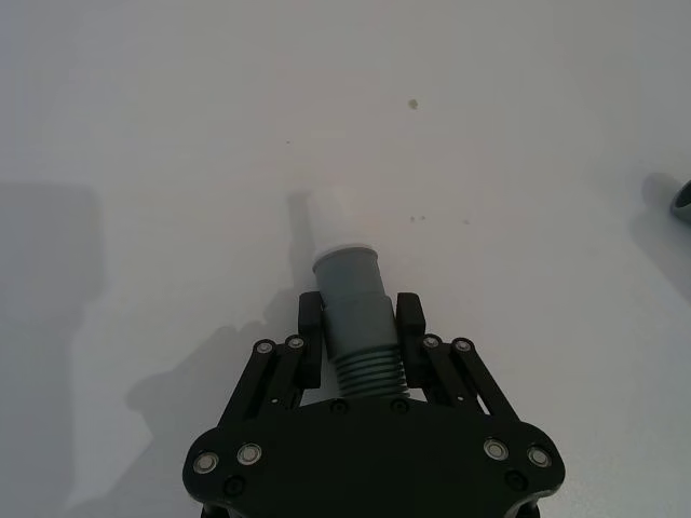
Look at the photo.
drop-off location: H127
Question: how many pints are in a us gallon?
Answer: 8 pints

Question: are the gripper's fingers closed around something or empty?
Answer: closed around something

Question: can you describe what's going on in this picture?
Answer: a black two-fingered gripper is reaching in from the bottom over a plain pale surface, with a grey tube-like piece between its fingers. there are a few small specks on the surface and soft shadows on the left. part of another dark, hollow-looking object pokes in at the right edge.

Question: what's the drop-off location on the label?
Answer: H127

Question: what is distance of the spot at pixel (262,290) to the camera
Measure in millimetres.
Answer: 178 mm

